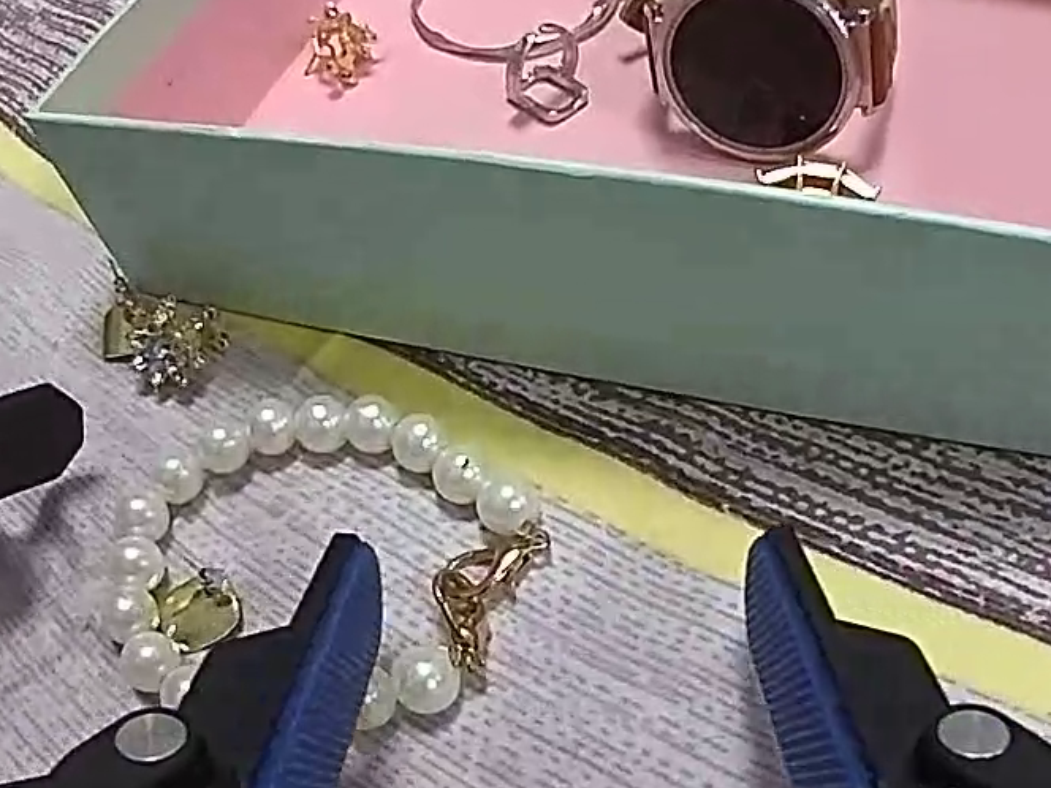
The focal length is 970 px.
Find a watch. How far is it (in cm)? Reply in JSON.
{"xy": [768, 46], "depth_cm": 17.6}
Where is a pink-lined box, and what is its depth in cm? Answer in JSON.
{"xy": [1048, 268], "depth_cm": 11.2}
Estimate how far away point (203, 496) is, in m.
0.16
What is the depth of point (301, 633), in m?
0.10
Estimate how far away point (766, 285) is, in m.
0.13
